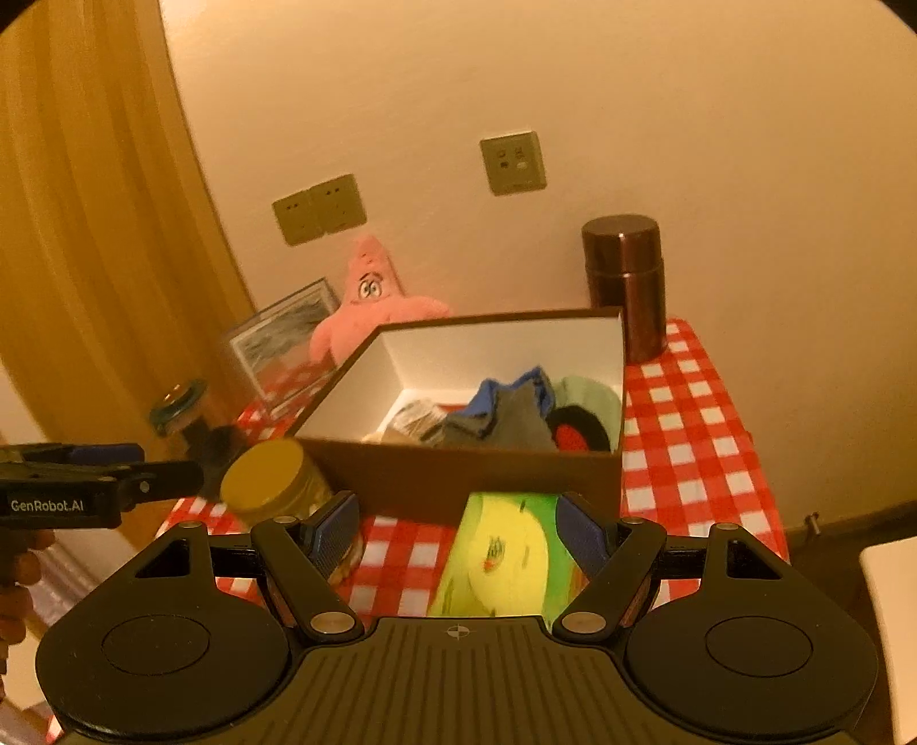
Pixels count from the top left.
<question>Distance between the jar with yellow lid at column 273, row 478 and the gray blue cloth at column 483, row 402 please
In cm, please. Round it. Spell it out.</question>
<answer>twenty-five centimetres</answer>
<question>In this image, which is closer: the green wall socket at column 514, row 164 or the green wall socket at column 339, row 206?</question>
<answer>the green wall socket at column 514, row 164</answer>
